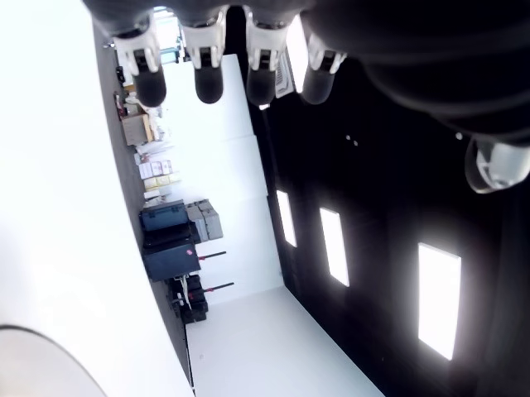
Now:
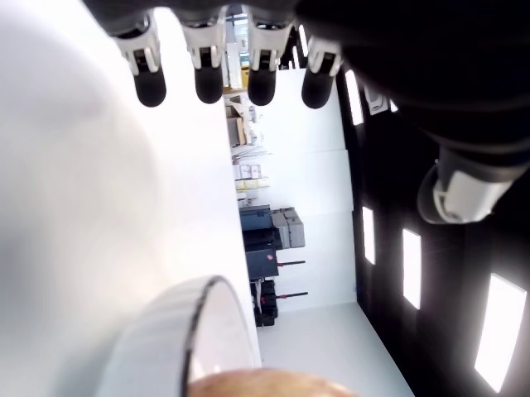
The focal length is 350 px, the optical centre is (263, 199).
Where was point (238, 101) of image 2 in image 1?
hidden
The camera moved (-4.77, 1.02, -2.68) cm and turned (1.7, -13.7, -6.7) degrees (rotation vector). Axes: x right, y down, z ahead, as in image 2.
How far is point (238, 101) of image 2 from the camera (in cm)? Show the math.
Same point in image 1: hidden, so can't triangulate
Depth by eye ≈ 597.5 cm
